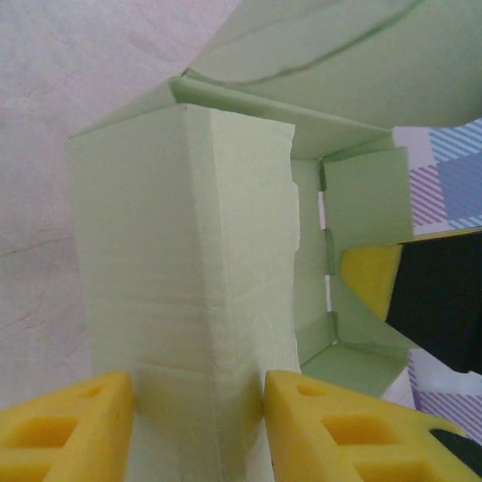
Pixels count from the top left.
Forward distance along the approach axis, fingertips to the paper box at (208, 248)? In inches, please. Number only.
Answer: 0.4
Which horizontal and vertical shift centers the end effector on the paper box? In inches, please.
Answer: right by 0.1, up by 1.3
